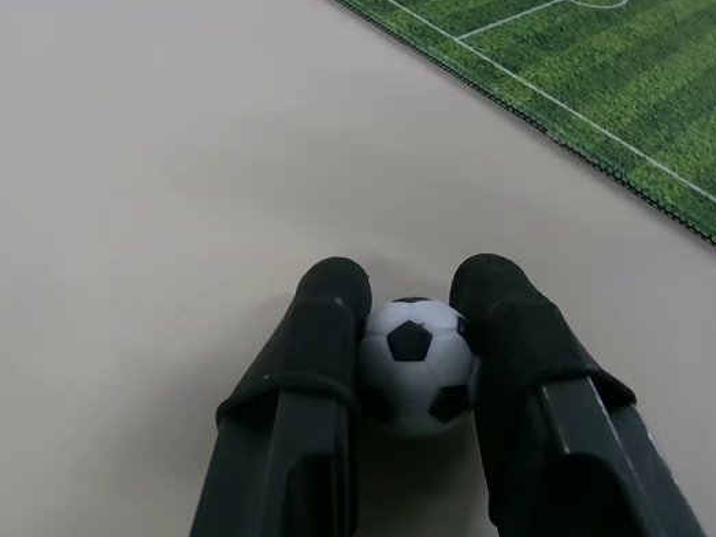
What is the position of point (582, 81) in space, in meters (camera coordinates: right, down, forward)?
(0.071, -0.059, 0.167)

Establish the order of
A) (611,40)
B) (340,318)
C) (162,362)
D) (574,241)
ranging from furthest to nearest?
(611,40) > (574,241) > (162,362) > (340,318)

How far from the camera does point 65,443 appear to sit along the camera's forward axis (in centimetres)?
8.8

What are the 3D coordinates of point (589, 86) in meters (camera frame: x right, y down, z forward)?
(0.073, -0.057, 0.165)

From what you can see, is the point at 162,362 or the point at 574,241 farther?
the point at 574,241

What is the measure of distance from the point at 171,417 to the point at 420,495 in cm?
4.3

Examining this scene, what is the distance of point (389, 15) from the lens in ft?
0.616

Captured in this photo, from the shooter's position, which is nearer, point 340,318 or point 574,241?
point 340,318

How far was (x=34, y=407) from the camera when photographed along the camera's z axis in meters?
0.091

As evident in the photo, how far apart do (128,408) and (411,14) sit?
161 millimetres

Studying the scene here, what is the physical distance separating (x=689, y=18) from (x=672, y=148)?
3.89 inches

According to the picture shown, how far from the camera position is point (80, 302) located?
0.342 feet

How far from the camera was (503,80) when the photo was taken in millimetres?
165

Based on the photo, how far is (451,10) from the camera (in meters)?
0.193

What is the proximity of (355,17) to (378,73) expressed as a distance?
1.47 inches

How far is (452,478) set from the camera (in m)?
0.083

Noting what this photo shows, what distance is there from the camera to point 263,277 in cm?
11.1

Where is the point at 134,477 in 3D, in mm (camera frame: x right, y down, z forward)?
(-35, 32, 85)

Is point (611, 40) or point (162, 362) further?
point (611, 40)

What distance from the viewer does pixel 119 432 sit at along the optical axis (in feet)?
0.292

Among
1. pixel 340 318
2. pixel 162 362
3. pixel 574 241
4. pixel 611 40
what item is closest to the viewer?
pixel 340 318

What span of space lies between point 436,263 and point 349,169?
0.035 metres

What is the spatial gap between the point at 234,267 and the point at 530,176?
0.078 meters
